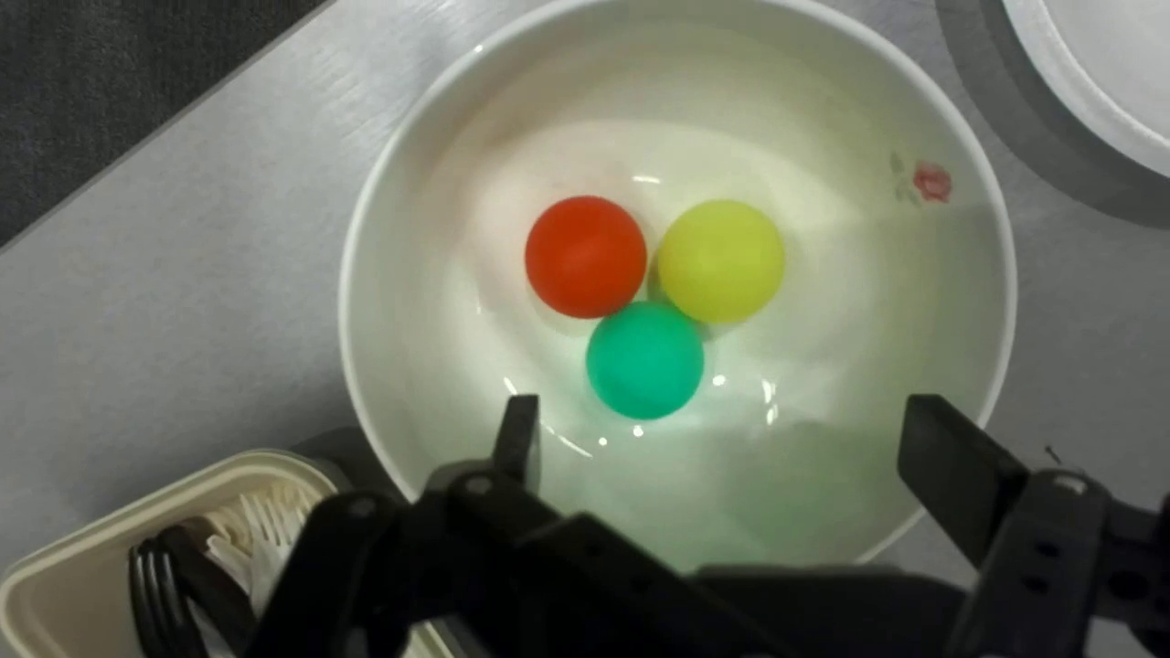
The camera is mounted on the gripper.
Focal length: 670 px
### Compared to 0.07m, is the green ball located at <644, 360> wider?
(a) Yes
(b) No
(b) No

### check: width of the yellow ball located at <721, 261> < 0.02m?
(a) No
(b) Yes
(a) No

### The green ball located at <644, 360> — depth?
(a) 0.216m
(b) 0.120m
(a) 0.216m

### What depth does the camera see the round white bowl located at <923, 319> at?
(a) 0.198m
(b) 0.310m
(a) 0.198m

